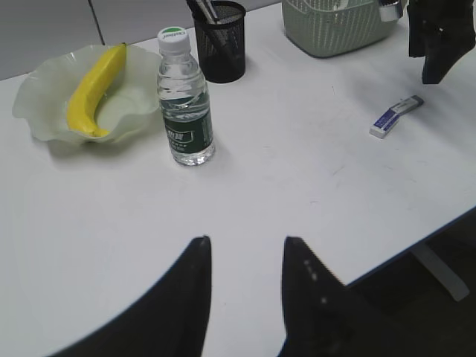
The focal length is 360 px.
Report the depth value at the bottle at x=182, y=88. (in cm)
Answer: 39.9 cm.
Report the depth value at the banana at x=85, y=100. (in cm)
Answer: 52.4 cm.
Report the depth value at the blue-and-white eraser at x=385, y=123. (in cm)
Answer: 50.9 cm.
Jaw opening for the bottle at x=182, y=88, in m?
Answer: 0.054 m.
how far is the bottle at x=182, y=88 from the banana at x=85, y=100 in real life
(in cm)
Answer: 20.1 cm.
